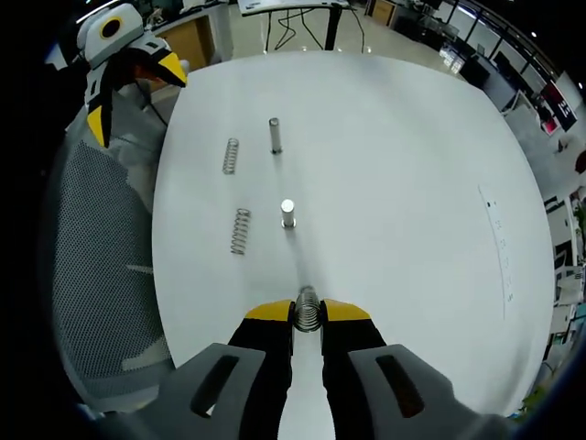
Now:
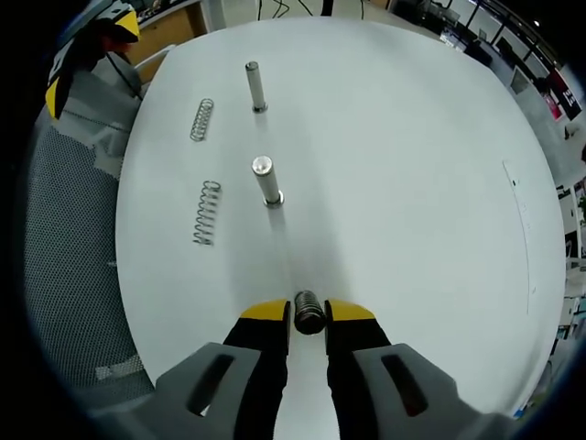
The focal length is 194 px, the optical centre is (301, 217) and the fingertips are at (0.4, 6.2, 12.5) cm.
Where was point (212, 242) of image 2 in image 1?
[244, 253]
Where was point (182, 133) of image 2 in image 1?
[212, 165]
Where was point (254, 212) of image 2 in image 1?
[275, 231]
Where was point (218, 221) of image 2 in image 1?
[249, 238]
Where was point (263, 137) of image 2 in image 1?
[281, 175]
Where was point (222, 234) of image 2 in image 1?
[251, 247]
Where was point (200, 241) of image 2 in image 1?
[235, 252]
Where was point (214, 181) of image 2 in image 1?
[245, 209]
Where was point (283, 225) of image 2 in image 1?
[296, 242]
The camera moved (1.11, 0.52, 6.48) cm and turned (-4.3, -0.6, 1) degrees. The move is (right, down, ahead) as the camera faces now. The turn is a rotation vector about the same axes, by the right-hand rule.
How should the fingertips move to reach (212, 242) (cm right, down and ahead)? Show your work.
Same point in image 1: (244, 253)
Lens distortion: too large to triangulate
Estimated depth ≈ 14.2 cm
Right of the camera ≈ -7.1 cm
Down from the camera ≈ 2.0 cm
Offset = (right, down, depth) − fingertips = (-7.1, 2.0, 14.2) − (0.4, 6.2, 12.5) = (-7.5, -4.2, 1.7) cm
Between the fingers? no
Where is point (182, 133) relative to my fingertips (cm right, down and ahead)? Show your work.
Same point in image 1: (212, 165)
Lens distortion: too large to triangulate
Estimated depth ≈ 16.9 cm
Right of the camera ≈ -13.0 cm
Down from the camera ≈ -9.2 cm
Offset = (right, down, depth) − fingertips = (-13.0, -9.2, 16.9) − (0.4, 6.2, 12.5) = (-13.4, -15.4, 4.4) cm
Between the fingers? no
